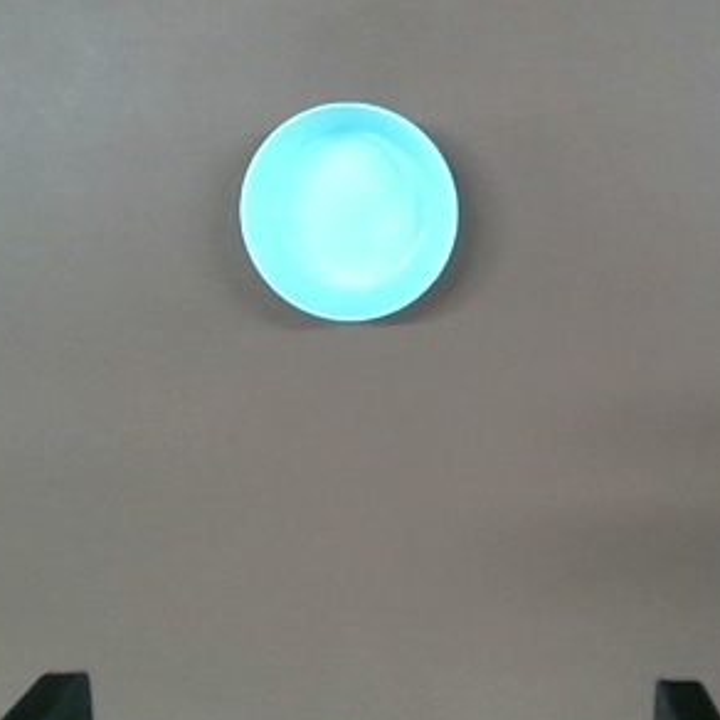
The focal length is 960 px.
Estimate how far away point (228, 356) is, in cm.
58.3
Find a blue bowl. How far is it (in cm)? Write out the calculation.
Location: (348, 188)
Edge pixels: (300, 114), (398, 310)
Span in the image = √((398 − 300)² + (310 − 114)²) = 219 px
True span ≈ 12.4 cm
Distance from the camera = focal length × true span / span in the image = 960 × 12.4 / 219 = 54.4 cm
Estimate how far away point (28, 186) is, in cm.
56.2
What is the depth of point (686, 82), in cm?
56.7
